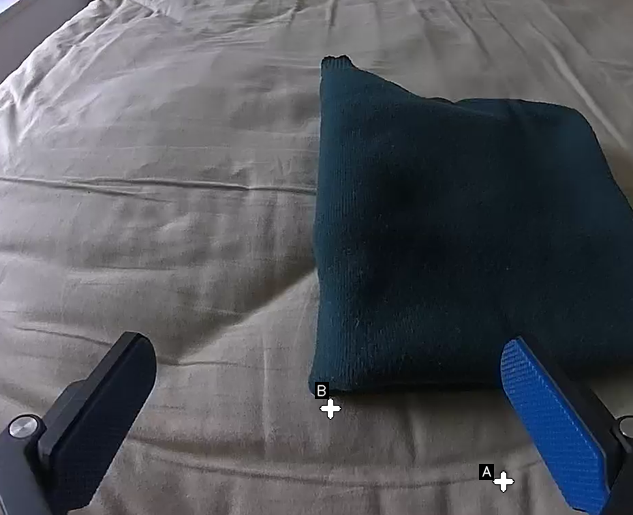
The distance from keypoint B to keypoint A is 0.079 m.
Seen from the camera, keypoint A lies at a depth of 0.139 m.
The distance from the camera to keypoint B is 0.169 m.
